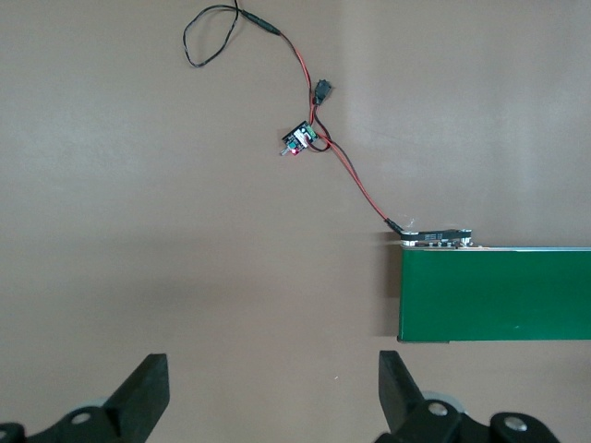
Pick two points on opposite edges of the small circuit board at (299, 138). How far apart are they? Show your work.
True size: about 6.7 cm
Edge pixels: (280, 154), (312, 128)
Size in the image = sqrt((312 - 280)^2 + (154 - 128)^2) = 41 px
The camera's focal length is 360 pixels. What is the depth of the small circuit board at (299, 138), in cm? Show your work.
Distance from the camera = focal length * true size / size in the image = 360 * 6.7 / 41 = 58.8 cm
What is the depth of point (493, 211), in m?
0.615
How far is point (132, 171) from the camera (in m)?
0.602
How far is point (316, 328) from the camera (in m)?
0.642
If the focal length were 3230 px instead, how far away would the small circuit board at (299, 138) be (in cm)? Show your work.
Distance from the camera = focal length * true size / size in the image = 3230 * 6.7 / 41 = 527.8 cm
